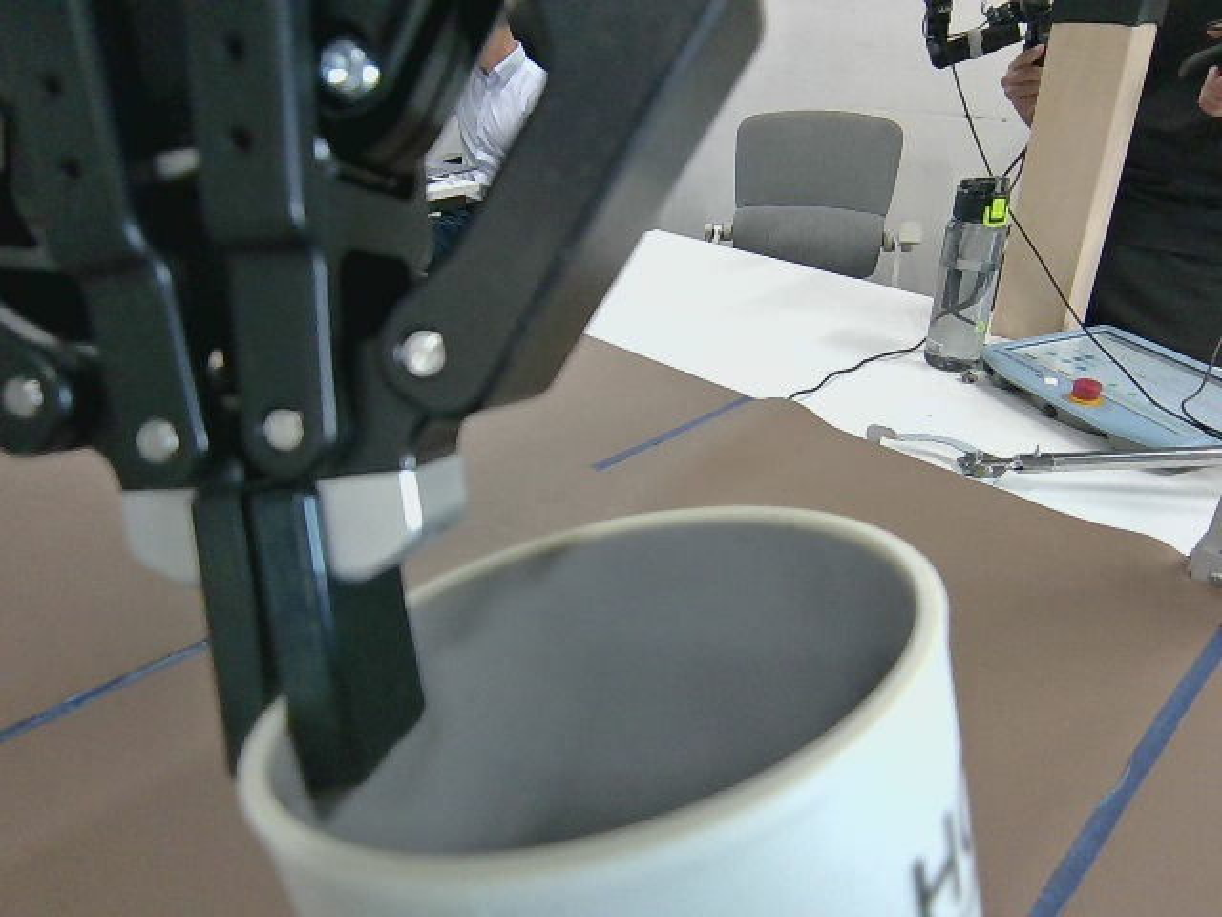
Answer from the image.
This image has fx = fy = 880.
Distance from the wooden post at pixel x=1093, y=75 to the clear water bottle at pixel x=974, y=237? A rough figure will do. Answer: 246 mm
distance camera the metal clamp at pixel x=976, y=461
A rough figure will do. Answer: 881 mm
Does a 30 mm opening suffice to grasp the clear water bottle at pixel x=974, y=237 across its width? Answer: no
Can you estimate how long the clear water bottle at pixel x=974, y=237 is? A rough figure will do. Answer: 229 mm
